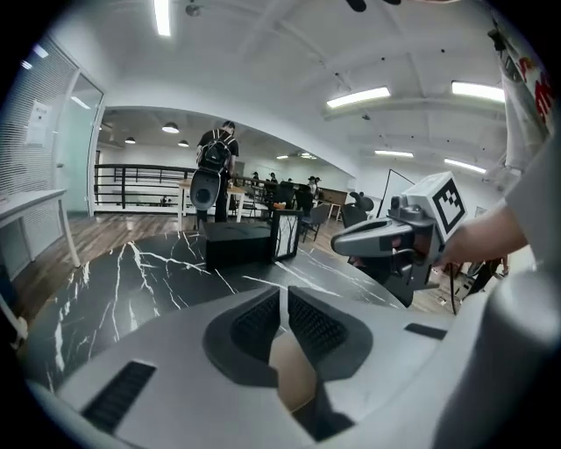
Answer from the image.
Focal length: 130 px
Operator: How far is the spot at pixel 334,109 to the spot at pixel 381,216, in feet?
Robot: roughly 10.5 feet
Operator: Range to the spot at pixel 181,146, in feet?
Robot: roughly 9.8 feet
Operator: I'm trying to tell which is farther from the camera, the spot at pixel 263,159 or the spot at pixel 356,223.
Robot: the spot at pixel 263,159
